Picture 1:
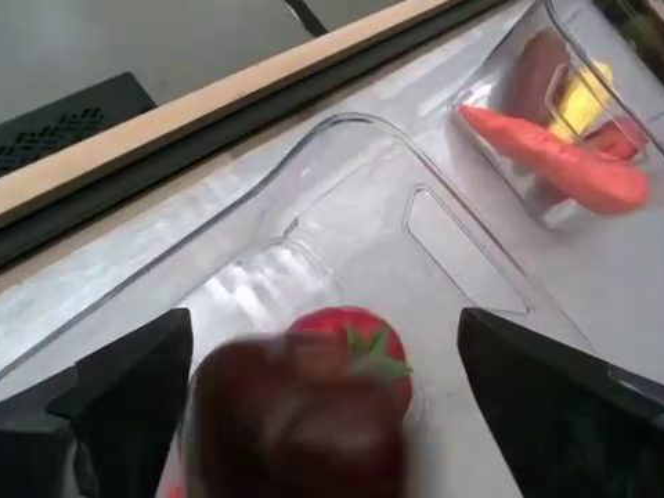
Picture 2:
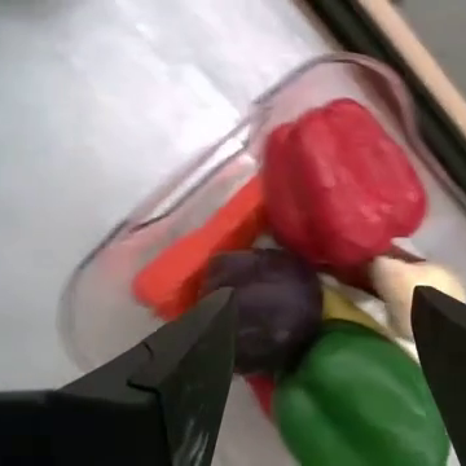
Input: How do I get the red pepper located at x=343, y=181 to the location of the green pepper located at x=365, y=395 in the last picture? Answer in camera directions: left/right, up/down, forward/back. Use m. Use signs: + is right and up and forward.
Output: (0.01, -0.09, -0.01)
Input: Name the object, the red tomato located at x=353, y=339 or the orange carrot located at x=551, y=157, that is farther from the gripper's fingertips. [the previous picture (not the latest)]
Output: orange carrot
